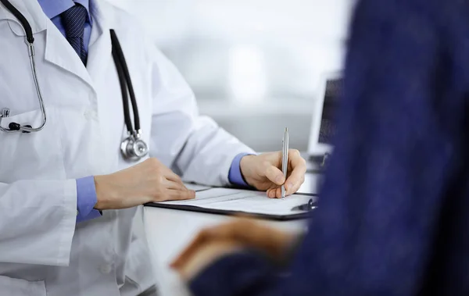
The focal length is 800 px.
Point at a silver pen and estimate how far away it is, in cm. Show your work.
Position in the image: (284, 159)
Edge pixels: (282, 197), (286, 127)
Span in the image = sqrt((286 - 282)**2 + (197 - 127)**2) = 70 px
True span ~ 14.1 cm
Distance from the camera = focal length * true span / span in the image = 800 * 14.1 / 70 = 161.1 cm
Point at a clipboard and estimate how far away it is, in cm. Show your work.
Position in the image: (238, 201)
Edge pixels: (144, 205), (312, 211)
Span in the image = sqrt((312 - 144)**2 + (211 - 205)**2) = 168 px
True span ~ 30.2 cm
Distance from the camera = focal length * true span / span in the image = 800 * 30.2 / 168 = 143.8 cm
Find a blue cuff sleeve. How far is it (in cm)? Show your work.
Position in the image: (86, 199)
Edge pixels: (86, 176), (87, 220)
Span in the image = sqrt((87 - 86)**2 + (220 - 176)**2) = 44 px
True span ~ 8.3 cm
Distance from the camera = focal length * true span / span in the image = 800 * 8.3 / 44 = 150.9 cm
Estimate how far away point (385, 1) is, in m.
0.974
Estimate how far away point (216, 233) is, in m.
1.104
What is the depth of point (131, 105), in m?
1.771
